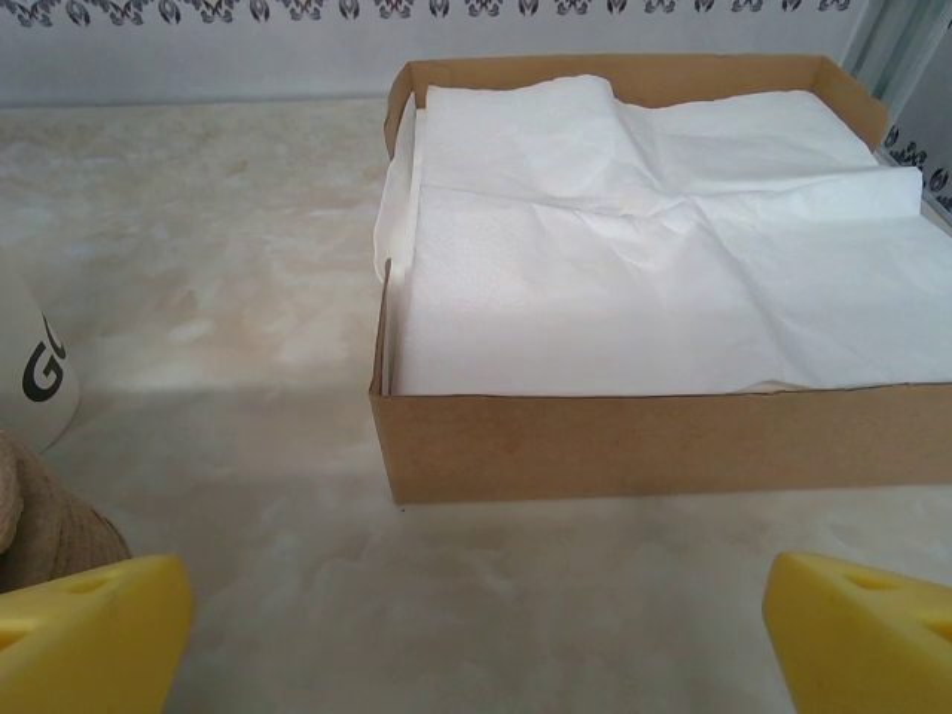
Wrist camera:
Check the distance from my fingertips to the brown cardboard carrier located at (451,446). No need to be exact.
approximately 0.07 meters

